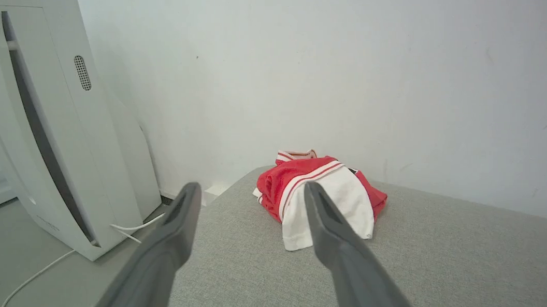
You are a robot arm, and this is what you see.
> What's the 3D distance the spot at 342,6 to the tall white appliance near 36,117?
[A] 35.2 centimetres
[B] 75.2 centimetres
B
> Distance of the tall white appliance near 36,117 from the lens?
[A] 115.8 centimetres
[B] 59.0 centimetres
B
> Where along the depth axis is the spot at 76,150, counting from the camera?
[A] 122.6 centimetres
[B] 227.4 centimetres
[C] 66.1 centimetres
C
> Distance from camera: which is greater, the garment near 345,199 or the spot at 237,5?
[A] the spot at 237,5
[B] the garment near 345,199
A
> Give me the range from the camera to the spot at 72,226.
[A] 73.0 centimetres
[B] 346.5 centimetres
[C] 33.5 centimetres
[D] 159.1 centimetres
A
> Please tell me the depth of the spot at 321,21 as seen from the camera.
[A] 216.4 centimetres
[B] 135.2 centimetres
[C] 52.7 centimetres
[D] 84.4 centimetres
C
